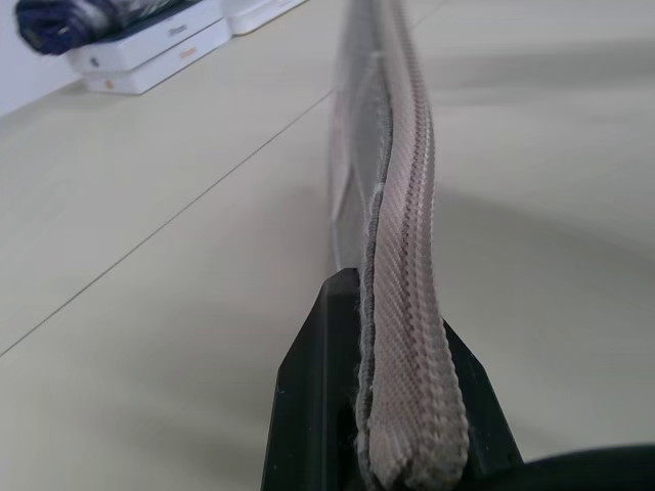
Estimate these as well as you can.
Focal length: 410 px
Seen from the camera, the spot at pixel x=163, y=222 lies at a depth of 26 centimetres.
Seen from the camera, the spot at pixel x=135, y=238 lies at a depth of 26 centimetres.
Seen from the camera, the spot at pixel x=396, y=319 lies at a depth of 6 centimetres.
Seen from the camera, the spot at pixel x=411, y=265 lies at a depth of 6 centimetres.
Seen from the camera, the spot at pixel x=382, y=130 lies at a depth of 8 centimetres.
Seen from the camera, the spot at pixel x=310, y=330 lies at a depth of 7 centimetres.
